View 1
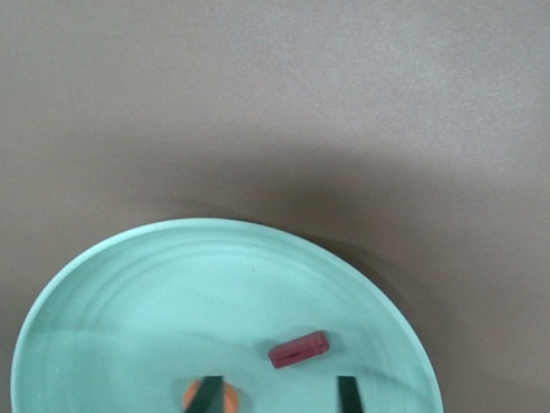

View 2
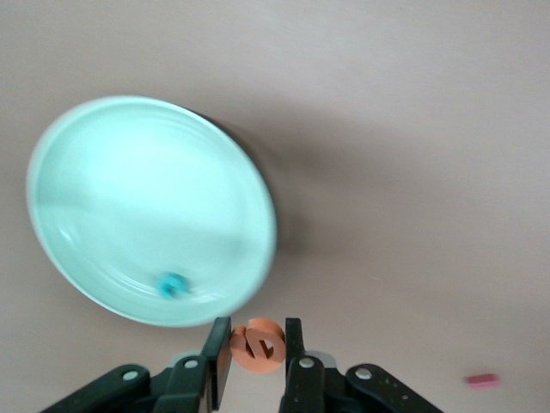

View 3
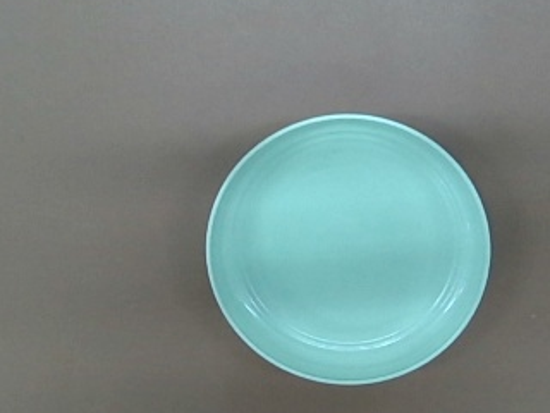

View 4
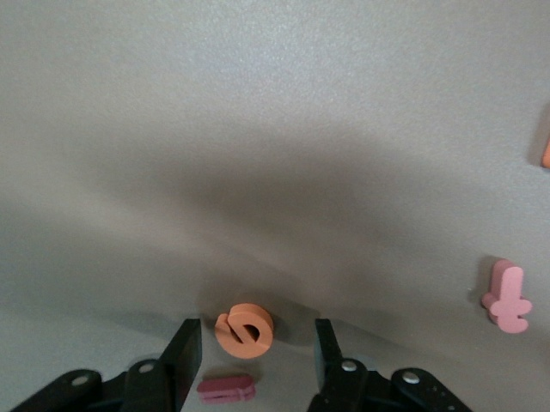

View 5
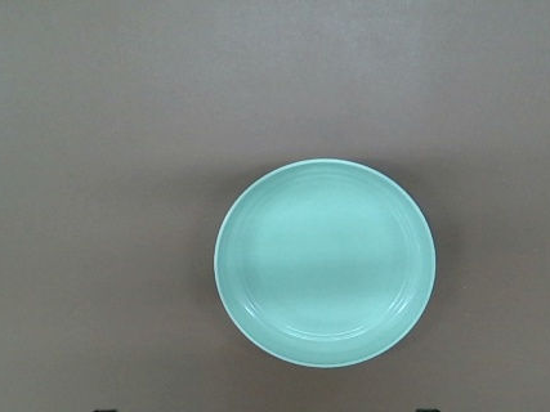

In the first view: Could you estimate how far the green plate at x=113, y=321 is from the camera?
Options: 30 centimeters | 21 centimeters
21 centimeters

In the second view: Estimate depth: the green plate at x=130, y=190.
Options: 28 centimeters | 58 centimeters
28 centimeters

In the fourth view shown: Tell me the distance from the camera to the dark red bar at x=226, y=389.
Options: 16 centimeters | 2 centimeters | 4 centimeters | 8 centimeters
16 centimeters

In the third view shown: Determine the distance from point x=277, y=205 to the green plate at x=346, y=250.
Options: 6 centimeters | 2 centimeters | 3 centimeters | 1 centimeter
6 centimeters

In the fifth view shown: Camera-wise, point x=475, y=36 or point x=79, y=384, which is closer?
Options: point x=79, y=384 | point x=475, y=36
point x=475, y=36

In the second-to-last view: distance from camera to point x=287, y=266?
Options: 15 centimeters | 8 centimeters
15 centimeters

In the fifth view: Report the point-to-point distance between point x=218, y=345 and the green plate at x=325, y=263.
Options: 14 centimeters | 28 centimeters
14 centimeters

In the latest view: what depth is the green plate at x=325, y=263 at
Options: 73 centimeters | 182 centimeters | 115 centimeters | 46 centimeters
46 centimeters

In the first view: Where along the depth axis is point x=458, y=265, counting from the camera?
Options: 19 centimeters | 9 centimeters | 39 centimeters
19 centimeters

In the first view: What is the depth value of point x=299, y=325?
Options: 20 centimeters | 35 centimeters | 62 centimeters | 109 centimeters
20 centimeters

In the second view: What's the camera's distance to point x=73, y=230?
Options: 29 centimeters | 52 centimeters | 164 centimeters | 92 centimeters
29 centimeters

